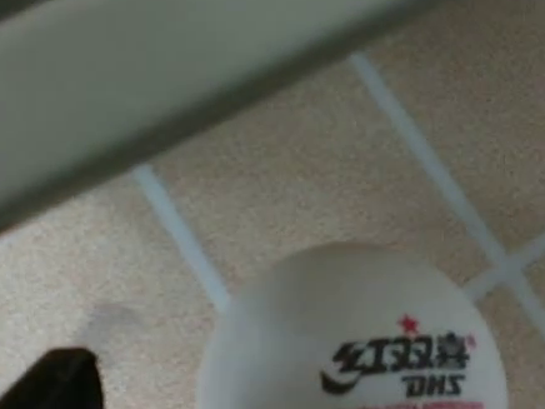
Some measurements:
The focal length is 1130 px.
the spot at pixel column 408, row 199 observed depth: 179 millimeters
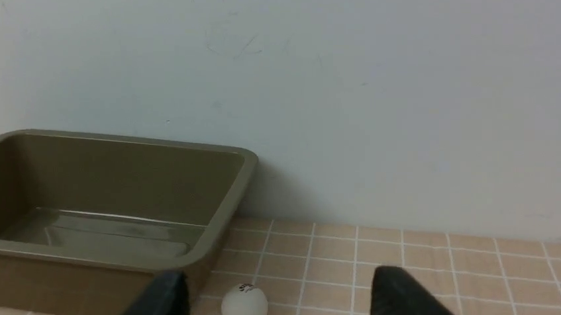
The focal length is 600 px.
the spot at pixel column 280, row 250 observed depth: 636 millimeters
